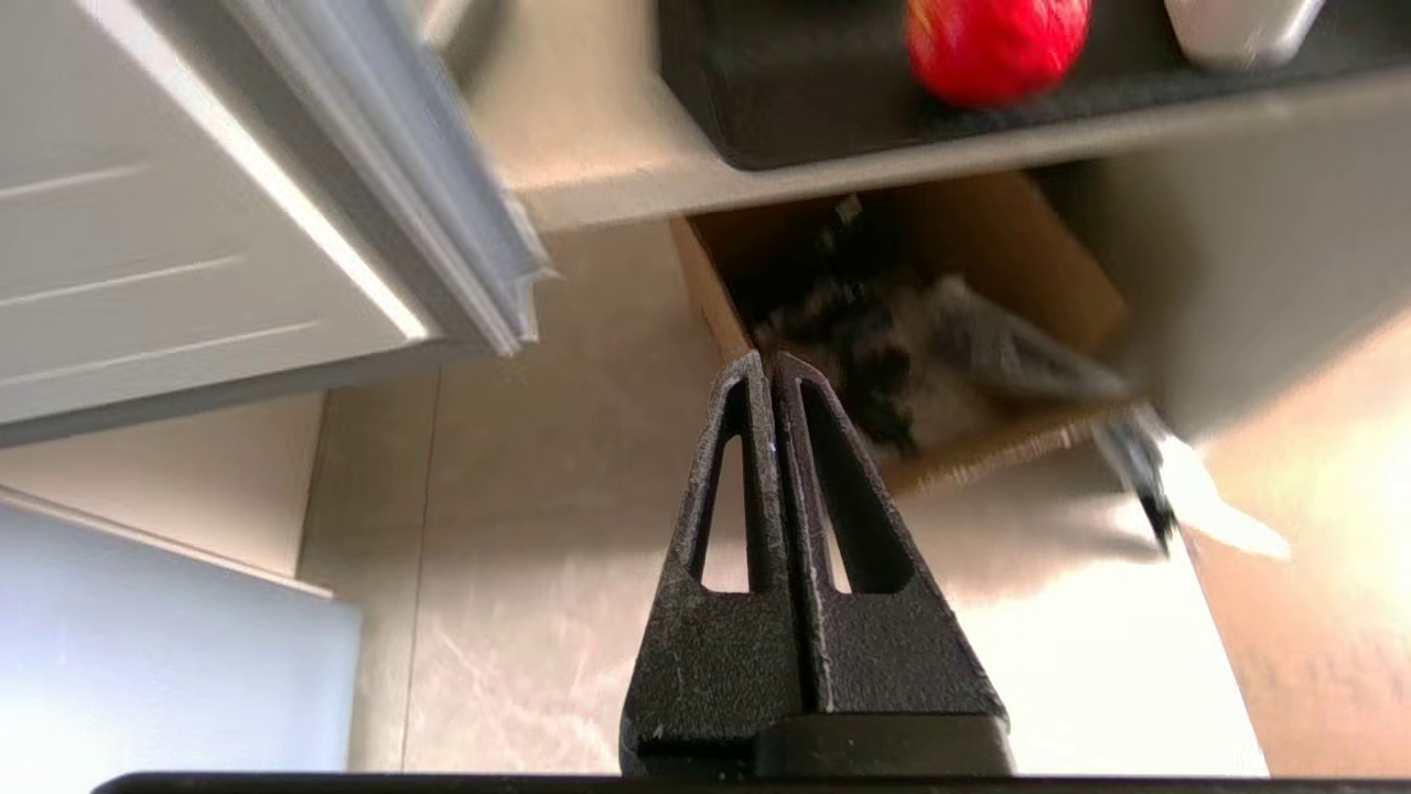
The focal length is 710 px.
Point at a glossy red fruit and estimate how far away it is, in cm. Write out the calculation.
Position in the image: (997, 47)
Edge pixels: (909, 53), (1079, 53)
Size in the image = 1079 - 909 = 170 px
Real size ≈ 8.1 cm
Distance from the camera = focal length × real size / size in the image = 710 × 8.1 / 170 = 33.8 cm
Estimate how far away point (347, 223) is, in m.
0.32
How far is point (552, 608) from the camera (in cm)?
125.2
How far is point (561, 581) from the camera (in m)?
1.27
